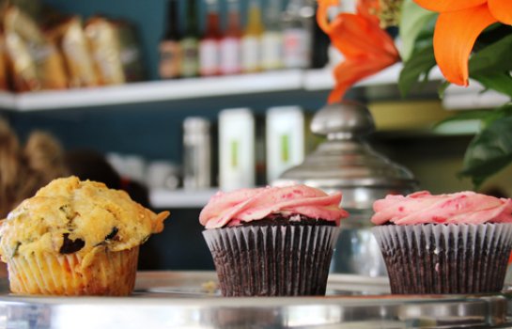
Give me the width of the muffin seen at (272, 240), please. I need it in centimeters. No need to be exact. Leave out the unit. 6
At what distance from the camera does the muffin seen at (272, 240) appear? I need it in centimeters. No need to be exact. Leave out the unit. 64
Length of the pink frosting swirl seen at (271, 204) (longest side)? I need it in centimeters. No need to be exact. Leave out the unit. 7
